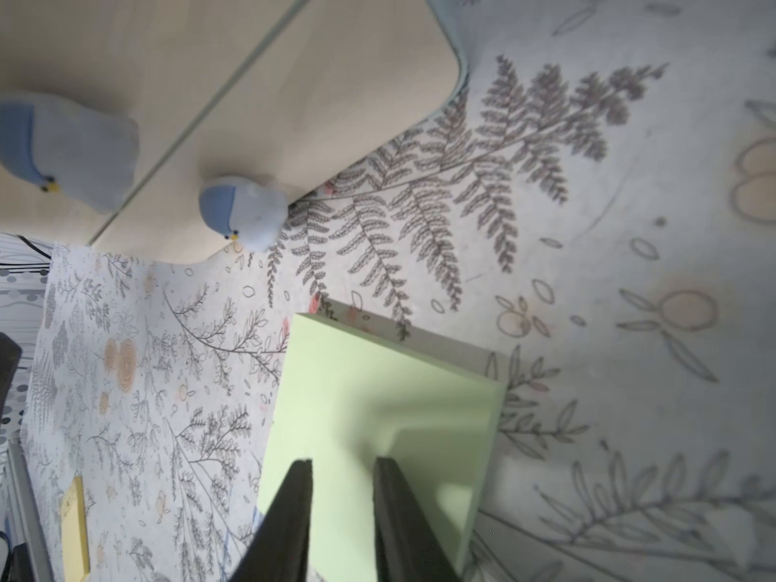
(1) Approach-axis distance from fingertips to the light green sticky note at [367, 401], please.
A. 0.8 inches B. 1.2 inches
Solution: A
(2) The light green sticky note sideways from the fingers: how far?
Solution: 0.3 inches to the right
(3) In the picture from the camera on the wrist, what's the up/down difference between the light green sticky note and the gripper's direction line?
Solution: 0.4 inches up
